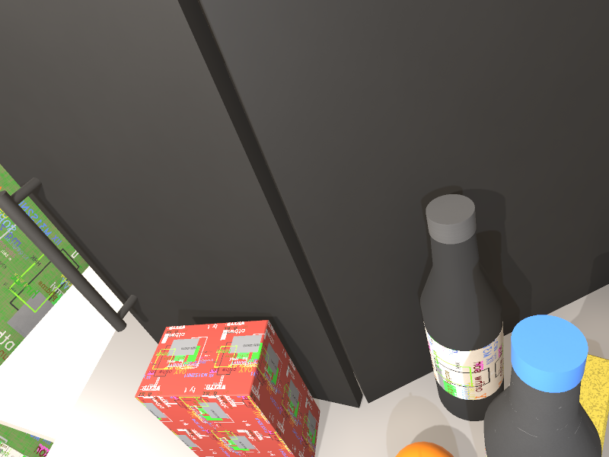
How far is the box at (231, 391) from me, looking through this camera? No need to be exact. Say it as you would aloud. Three hundred ten millimetres.
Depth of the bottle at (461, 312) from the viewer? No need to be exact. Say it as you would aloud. Three hundred six millimetres.
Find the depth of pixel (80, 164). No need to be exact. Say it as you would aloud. Three hundred twelve millimetres.
